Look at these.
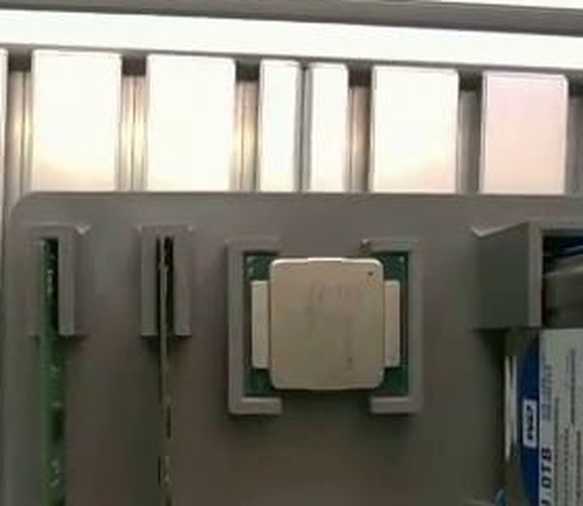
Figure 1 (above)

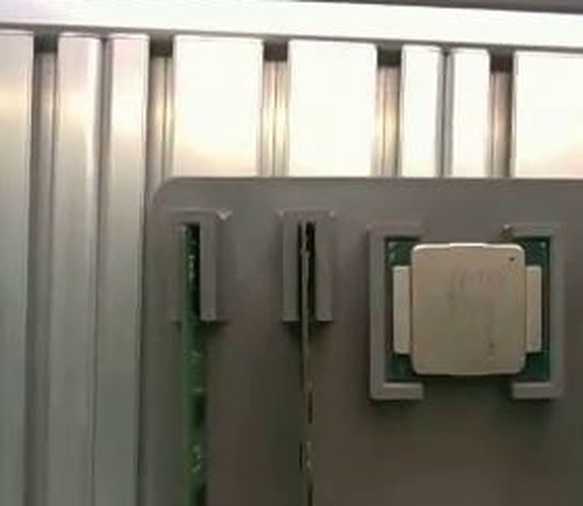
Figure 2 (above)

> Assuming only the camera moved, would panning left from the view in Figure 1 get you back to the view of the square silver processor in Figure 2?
yes
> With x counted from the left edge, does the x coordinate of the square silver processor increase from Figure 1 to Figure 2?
yes
